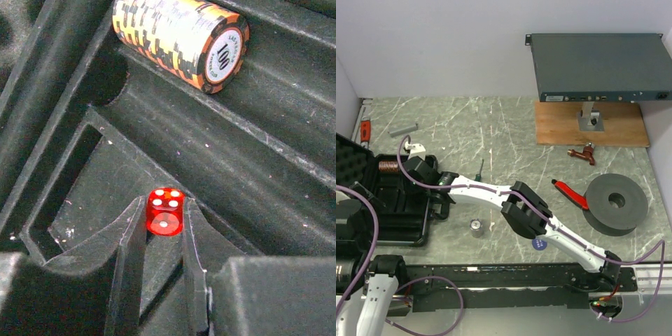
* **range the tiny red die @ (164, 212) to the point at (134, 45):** 95 millimeters
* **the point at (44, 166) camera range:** 204 millimeters
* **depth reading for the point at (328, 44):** 117 millimeters
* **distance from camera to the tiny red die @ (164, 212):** 145 millimeters
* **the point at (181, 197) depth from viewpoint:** 149 millimeters
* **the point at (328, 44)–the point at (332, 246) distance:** 86 millimeters
